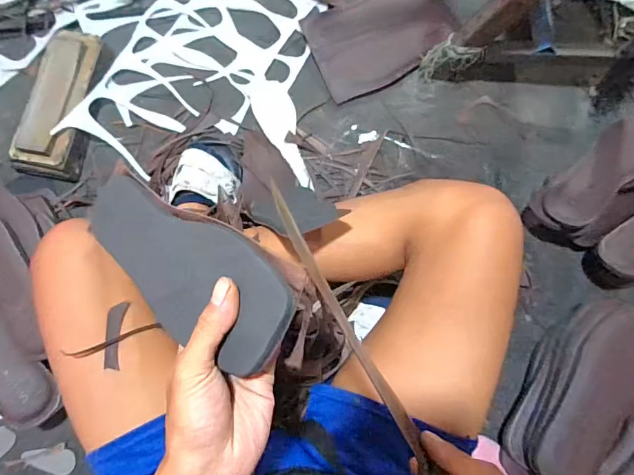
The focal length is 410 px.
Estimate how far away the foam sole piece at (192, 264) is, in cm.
31.9
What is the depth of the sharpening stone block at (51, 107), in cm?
67.6
